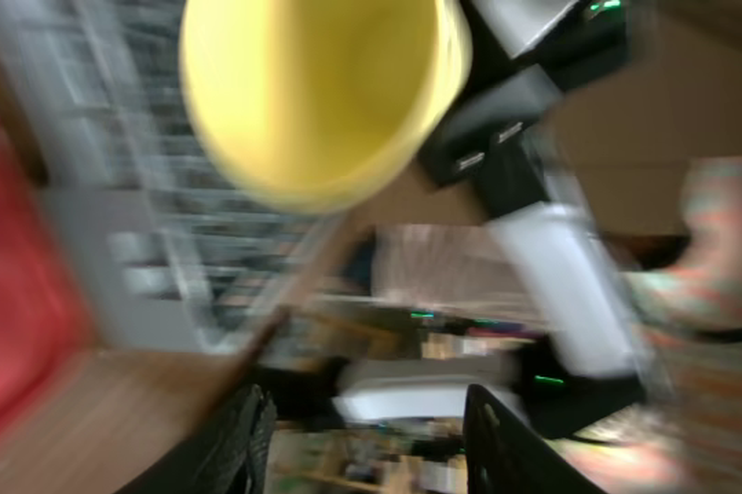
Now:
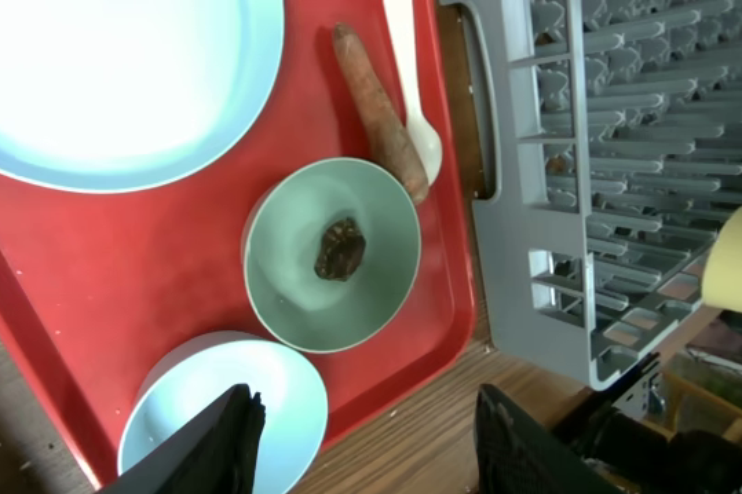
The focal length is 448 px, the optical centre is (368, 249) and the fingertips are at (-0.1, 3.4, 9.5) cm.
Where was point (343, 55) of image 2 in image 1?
out of view
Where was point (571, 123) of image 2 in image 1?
[106, 93]
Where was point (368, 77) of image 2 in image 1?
out of view
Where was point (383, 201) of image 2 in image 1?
out of view
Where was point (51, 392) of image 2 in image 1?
out of view
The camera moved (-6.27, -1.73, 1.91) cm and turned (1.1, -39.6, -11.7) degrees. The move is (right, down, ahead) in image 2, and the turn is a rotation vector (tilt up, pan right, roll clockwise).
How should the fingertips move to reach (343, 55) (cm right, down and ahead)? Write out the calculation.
In image 1: out of view, so can't triangulate
Depth ≈ 27.7 cm
Right of the camera = (x - centre x) · depth / focal length = (343 - 368) · 27.7 / 448 = -1.5 cm
Down from the camera = (y - centre y) · depth / focal length = (55 - 249) · 27.7 / 448 = -12.0 cm
Offset = (right, down, depth) - fingertips = (-1.5, -12.0, 27.7) - (-0.1, 3.4, 9.5) = (-1.4, -15.4, 18.2) cm
Between the fingers? no
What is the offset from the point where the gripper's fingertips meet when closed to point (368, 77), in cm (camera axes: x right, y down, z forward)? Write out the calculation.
In image 1: out of view, so can't triangulate
Depth ≈ 28.2 cm
Right of the camera = (x - centre x) · depth / focal length = (368 - 368) · 28.2 / 448 = 0.0 cm
Down from the camera = (y - centre y) · depth / focal length = (77 - 249) · 28.2 / 448 = -10.8 cm
Offset = (right, down, depth) - fingertips = (0.0, -10.8, 28.2) - (-0.1, 3.4, 9.5) = (0.1, -14.2, 18.7) cm
Between the fingers? no
